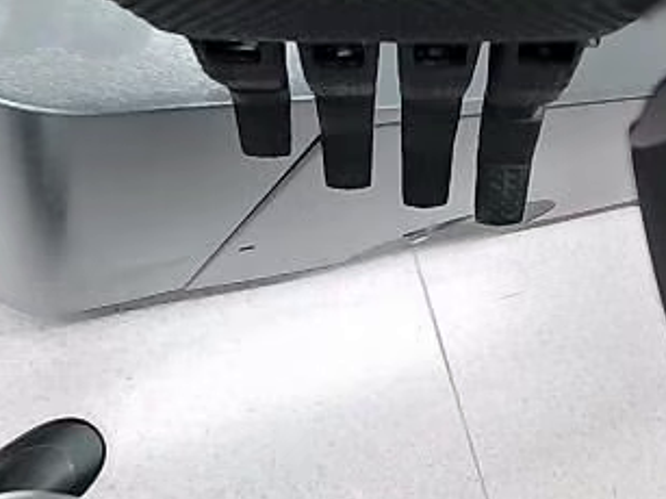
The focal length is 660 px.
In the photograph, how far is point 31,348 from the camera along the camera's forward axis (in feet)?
1.86

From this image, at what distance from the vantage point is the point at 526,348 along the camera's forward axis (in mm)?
706

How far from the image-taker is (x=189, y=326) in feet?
2.01

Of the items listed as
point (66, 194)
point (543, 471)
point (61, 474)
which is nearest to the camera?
point (66, 194)

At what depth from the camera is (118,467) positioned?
568mm

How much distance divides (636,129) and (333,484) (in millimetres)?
551

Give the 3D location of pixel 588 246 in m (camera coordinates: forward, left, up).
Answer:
(0.764, -0.307, 0.005)

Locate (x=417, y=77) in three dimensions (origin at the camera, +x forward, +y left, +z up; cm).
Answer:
(10.2, -1.3, 2.7)

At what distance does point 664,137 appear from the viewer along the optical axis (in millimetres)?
119

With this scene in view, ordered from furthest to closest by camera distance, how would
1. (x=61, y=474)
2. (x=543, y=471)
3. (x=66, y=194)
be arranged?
(x=543, y=471), (x=61, y=474), (x=66, y=194)

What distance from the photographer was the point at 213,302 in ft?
2.04

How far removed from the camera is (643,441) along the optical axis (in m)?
0.73

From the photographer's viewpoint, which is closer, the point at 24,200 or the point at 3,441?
the point at 24,200

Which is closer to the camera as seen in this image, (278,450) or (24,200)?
(24,200)

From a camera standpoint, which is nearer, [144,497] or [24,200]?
[24,200]

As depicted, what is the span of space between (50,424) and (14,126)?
1.285 ft

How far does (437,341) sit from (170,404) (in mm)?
269

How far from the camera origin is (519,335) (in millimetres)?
707

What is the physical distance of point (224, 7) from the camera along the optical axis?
6.5 cm

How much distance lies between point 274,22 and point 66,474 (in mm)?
538

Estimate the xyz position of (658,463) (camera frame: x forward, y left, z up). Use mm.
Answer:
(728, -372, -243)

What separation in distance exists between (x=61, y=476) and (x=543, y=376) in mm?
476

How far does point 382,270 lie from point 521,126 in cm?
55.6
